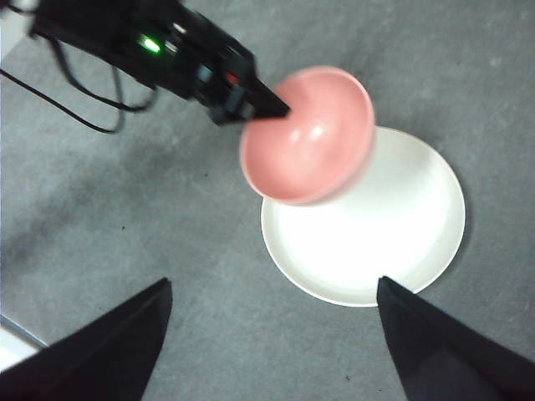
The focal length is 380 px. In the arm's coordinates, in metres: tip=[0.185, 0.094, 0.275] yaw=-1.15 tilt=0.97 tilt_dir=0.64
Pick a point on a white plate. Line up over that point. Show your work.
White plate: pixel (396, 225)
Spot straight below the gripper: (357, 385)
Gap right in the picture ~ 0.056 m
Gap up in the picture ~ 0.145 m
Picture right, in the arm's axes = (cos(yaw), sin(yaw)) = (cos(-1.15), sin(-1.15)) = (0.408, -0.913)
Picture up, in the arm's axes = (-sin(yaw), cos(yaw)) = (0.913, 0.408)
Move = gap right * picture right + gap up * picture up = 0.056 * (0.408, -0.913) + 0.145 * (0.913, 0.408) = (0.155, 0.008) m
Target = tip + move = (0.185, 0.094) + (0.155, 0.008) = (0.340, 0.102) m
Length of the move = sqrt(0.155**2 + 0.008**2) = 0.155 m
Lined up before moving (within 0.02 m)? 0.155 >= 0.02, so no
